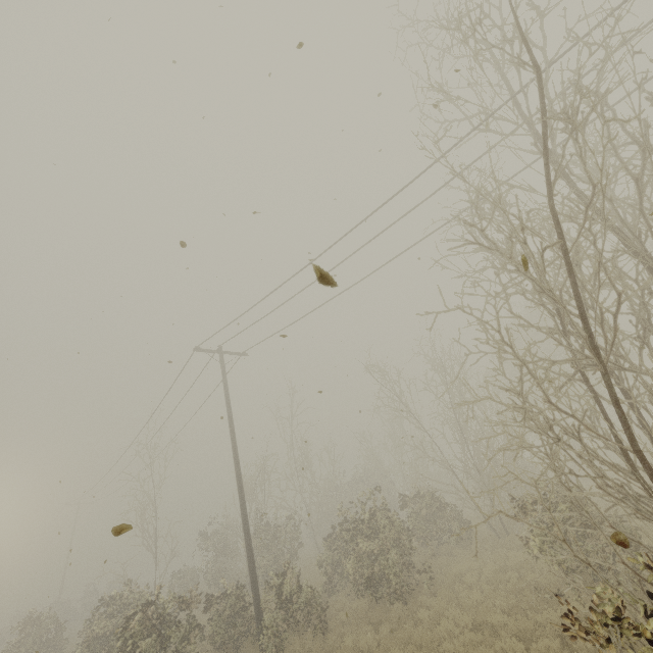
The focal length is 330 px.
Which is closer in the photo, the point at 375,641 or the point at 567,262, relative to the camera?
the point at 567,262

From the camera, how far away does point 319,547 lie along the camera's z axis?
25000 millimetres

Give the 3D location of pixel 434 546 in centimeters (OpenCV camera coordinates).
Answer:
(557, 1137, 1689)

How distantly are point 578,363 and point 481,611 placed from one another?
26.6 feet

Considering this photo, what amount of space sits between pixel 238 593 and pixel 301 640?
3.79m

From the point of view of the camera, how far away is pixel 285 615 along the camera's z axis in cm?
1165

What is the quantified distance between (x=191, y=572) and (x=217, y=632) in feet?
53.4

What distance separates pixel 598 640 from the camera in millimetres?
3676

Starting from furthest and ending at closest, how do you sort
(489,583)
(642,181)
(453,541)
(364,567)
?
1. (453,541)
2. (364,567)
3. (489,583)
4. (642,181)

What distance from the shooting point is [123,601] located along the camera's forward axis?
13977 millimetres

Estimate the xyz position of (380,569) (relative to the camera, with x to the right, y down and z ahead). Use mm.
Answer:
(1970, 8950, 12008)

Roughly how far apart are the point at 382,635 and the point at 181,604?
6640 mm

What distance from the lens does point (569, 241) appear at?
8625 millimetres

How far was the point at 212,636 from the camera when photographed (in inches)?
485

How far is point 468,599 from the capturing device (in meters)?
9.96

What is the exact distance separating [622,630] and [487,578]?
34.1 ft

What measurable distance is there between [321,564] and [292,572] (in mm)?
3461

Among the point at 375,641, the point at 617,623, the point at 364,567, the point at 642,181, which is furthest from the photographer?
the point at 364,567

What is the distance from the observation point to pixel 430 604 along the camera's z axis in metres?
10.9

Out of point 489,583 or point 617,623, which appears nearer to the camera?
point 617,623

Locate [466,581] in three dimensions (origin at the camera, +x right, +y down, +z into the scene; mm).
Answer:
(4965, 9009, 11555)

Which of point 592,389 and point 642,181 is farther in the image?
point 642,181

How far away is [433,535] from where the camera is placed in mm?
16578
